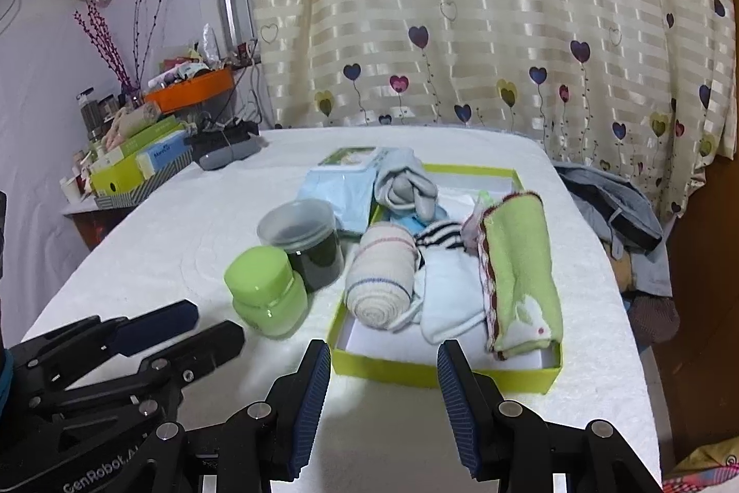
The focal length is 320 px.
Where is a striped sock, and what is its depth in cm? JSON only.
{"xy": [442, 233], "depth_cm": 26.7}
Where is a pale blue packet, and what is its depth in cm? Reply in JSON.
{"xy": [339, 194], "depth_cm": 30.5}
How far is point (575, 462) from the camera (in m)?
0.061
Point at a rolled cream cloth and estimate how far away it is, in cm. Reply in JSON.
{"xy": [380, 271], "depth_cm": 20.6}
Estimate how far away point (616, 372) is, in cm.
18.3
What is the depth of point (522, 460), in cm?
5.8
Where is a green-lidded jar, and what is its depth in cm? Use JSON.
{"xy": [266, 292], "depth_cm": 21.2}
